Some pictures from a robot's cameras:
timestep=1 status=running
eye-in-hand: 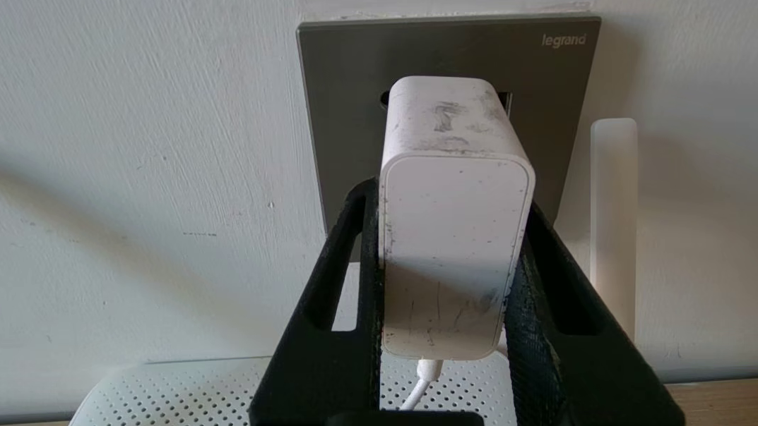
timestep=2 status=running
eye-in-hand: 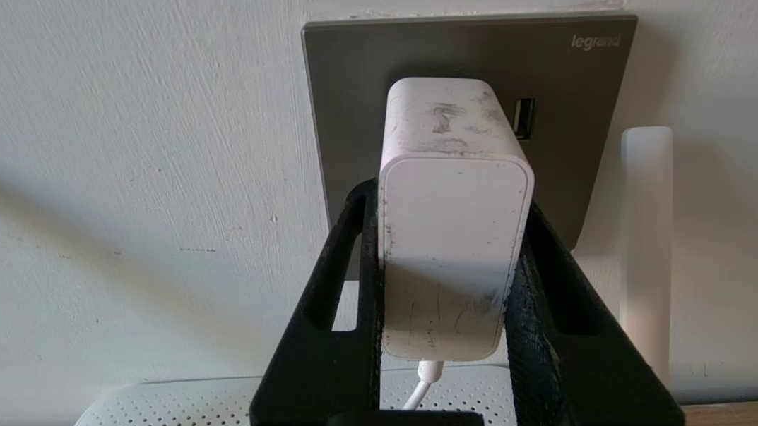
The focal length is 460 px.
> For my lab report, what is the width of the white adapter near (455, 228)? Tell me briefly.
Looks like 1.2 in.
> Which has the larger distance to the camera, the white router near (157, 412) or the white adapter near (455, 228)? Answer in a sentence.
The white router is the farther one.
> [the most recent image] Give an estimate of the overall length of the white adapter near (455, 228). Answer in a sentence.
I'd put the white adapter near (455, 228) at 2.9 in.
